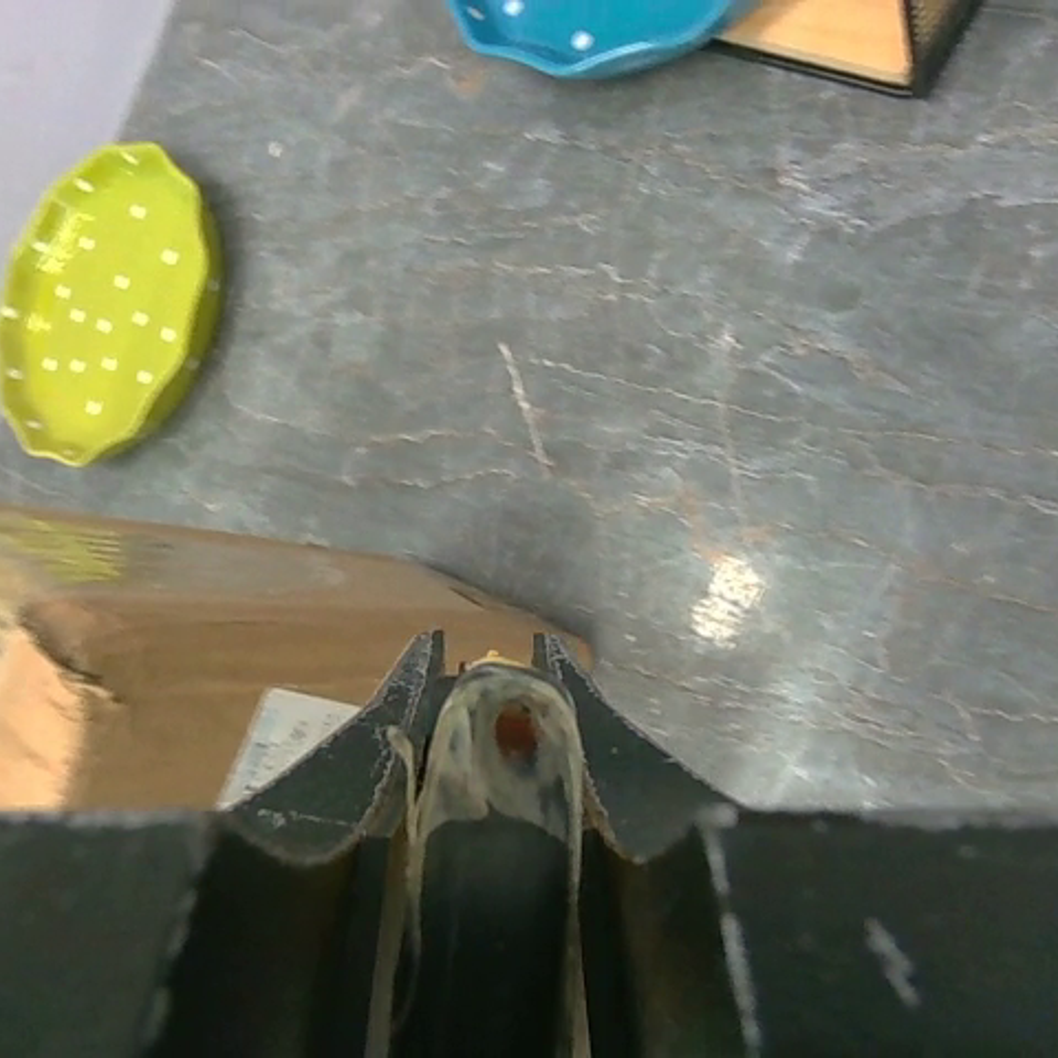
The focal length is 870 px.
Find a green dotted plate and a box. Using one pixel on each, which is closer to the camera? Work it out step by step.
Green dotted plate: pixel (106, 318), depth: about 52.0 cm
Box: pixel (69, 660), depth: about 16.1 cm
Comparison: 16.1 < 52.0
Closer to the camera: box
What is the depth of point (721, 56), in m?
0.346
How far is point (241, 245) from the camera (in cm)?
48.0
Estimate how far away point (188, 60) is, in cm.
52.7
